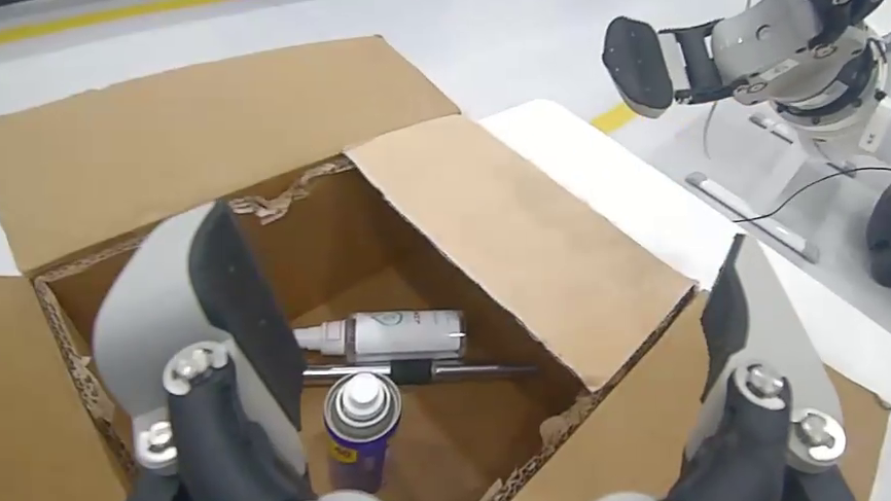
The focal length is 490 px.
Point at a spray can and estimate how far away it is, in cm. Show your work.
Position in the image: (364, 407)
Edges: (326, 427), (392, 434)
Size in pixels = √((392 − 326)² + (434 − 427)²) = 66 px
Actual size ≈ 3.7 cm
Depth = focal length × actual size / size in pixels = 490 × 3.7 / 66 = 27.5 cm
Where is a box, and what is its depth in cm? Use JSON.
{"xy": [323, 185], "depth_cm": 34.9}
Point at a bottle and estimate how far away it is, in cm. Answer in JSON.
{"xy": [432, 332], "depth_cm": 40.1}
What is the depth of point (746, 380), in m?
0.082
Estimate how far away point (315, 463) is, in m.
0.340
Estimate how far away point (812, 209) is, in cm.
174.8
